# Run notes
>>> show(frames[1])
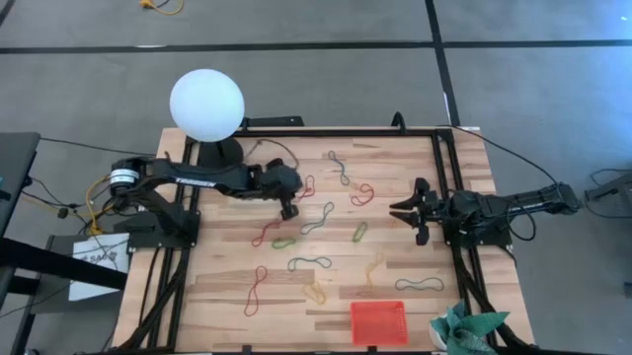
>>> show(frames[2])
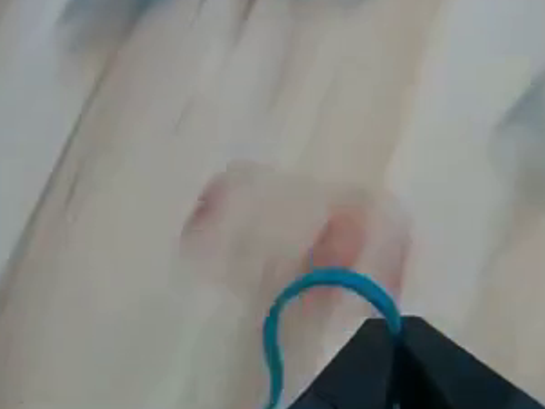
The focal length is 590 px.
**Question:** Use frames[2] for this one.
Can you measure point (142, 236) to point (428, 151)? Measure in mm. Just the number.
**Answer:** 112

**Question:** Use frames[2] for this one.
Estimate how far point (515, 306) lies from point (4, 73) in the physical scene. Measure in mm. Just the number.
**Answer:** 236

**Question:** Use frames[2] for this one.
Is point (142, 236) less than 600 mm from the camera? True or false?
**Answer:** true

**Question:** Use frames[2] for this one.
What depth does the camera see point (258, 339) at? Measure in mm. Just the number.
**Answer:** 203

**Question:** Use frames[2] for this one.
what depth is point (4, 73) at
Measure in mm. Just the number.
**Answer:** 278

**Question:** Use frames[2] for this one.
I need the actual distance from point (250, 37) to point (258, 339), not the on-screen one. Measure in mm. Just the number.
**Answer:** 126

